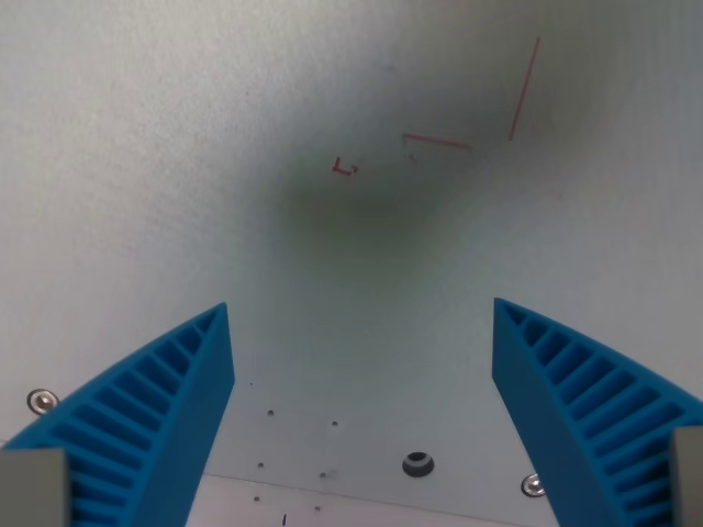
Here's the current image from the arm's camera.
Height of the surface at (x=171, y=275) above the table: 0.0 cm.
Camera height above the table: 29.9 cm.
